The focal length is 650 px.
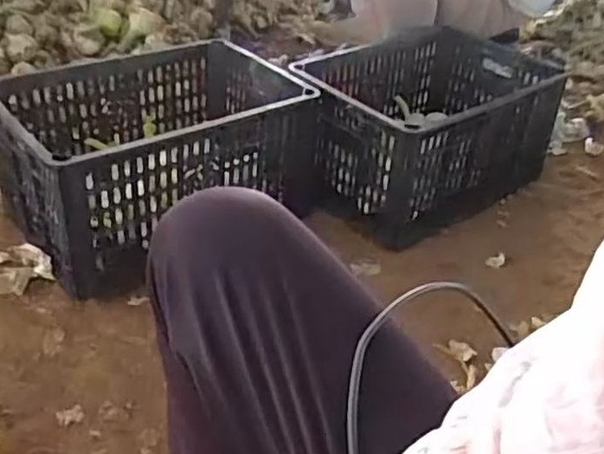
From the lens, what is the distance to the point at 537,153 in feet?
4.08

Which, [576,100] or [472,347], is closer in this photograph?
[472,347]

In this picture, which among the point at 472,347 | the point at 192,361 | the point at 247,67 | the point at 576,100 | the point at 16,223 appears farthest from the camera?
the point at 576,100

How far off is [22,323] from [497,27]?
111.7cm

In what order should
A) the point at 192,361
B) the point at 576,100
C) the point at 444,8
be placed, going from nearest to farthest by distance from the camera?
the point at 192,361, the point at 444,8, the point at 576,100

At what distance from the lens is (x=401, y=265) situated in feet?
3.50

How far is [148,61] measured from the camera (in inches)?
43.93

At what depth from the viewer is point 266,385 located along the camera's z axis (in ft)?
1.35

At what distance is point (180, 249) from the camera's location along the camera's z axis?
0.41 metres

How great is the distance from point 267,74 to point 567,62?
1018 mm

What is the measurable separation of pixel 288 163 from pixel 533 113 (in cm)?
45.5

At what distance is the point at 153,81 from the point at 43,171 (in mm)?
390

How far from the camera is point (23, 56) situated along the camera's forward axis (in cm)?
134.6

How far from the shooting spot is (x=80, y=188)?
2.744ft

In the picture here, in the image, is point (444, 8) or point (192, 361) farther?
point (444, 8)

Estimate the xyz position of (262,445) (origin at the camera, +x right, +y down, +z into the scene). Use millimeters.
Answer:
(-25, 137, 410)

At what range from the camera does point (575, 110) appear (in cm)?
150.8

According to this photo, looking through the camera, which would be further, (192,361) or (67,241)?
(67,241)

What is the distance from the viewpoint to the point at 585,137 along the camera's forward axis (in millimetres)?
1435

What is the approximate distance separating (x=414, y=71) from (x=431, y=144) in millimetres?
342

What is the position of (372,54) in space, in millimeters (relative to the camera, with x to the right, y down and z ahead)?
(130, -318, 1206)

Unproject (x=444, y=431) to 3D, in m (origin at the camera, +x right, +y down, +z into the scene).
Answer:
(0.076, 0.109, 0.347)

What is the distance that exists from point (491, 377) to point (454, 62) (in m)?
1.05
